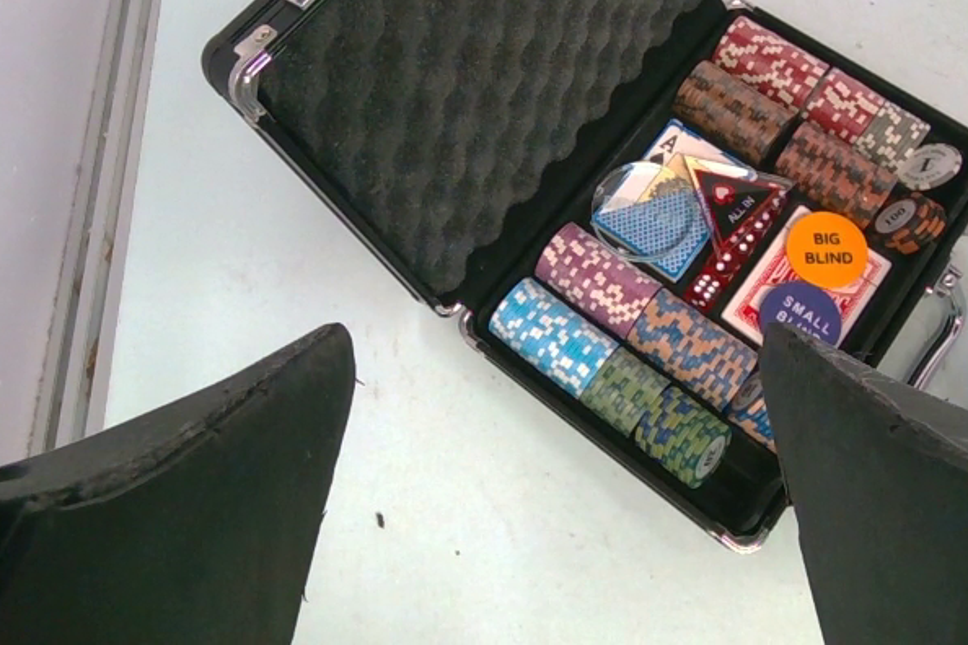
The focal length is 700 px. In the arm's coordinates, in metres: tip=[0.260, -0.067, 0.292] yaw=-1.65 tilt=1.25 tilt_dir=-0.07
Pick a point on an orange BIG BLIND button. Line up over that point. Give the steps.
Orange BIG BLIND button: pixel (825, 245)
Spot straight below the gripper: (577, 462)
Offset right in the picture ~ 0.152 m
Offset up in the picture ~ 0.121 m
Picture right, in the arm's axes = (cos(yaw), sin(yaw)) = (cos(-1.65), sin(-1.65)) = (-0.079, -0.997)
Picture up, in the arm's axes = (-sin(yaw), cos(yaw)) = (0.997, -0.079)
Move = offset right * picture right + offset up * picture up = 0.152 * (-0.079, -0.997) + 0.121 * (0.997, -0.079) = (0.109, -0.161) m
Goal = tip + move = (0.260, -0.067) + (0.109, -0.161) = (0.369, -0.228) m
Length of the move = sqrt(0.109**2 + (-0.161)**2) = 0.194 m
Lined up already (within 0.02 m)? 0.194 >= 0.02, so no
